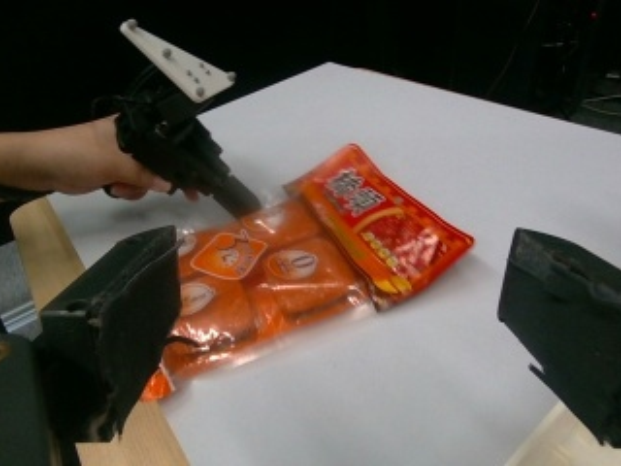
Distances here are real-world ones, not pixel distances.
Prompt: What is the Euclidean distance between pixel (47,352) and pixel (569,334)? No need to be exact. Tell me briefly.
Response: ~86 mm

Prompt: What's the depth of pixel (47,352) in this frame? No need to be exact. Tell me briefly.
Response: 62 mm, roughly.

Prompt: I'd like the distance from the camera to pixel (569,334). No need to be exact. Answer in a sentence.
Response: It's 75 mm away.

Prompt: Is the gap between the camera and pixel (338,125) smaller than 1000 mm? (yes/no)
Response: Yes

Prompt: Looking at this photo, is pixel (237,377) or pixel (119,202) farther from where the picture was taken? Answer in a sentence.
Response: Pixel (119,202) is further away.

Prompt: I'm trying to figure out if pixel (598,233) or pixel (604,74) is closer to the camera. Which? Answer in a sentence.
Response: Pixel (598,233) is nearer.

